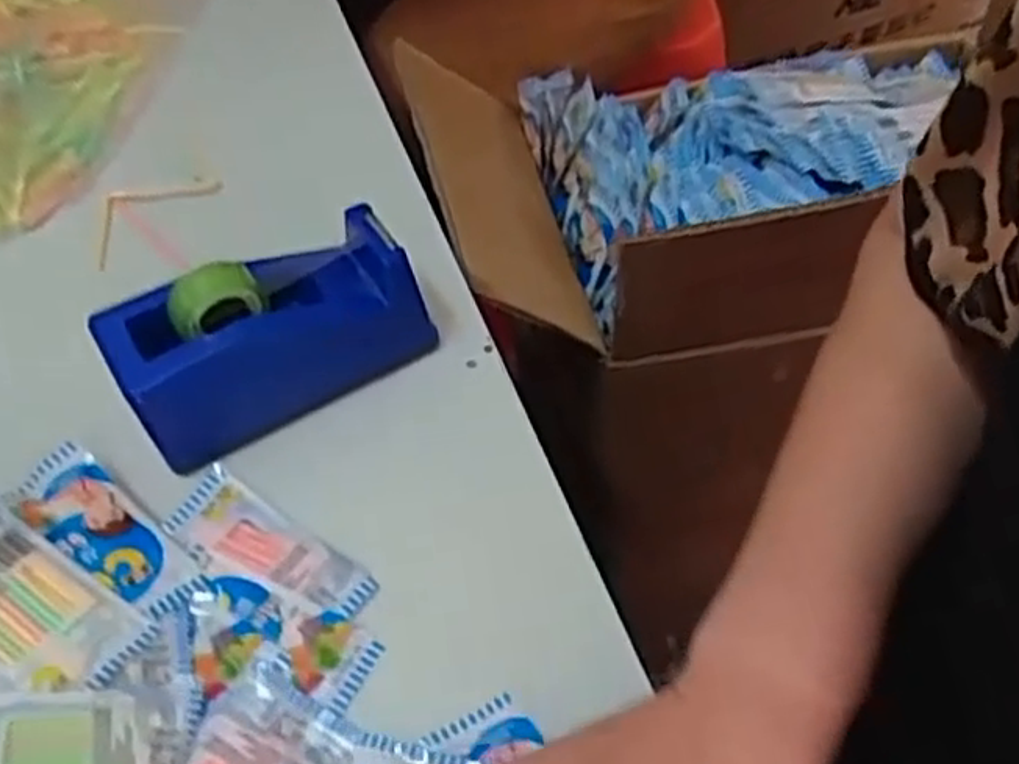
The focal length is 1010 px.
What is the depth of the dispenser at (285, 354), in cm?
48.8
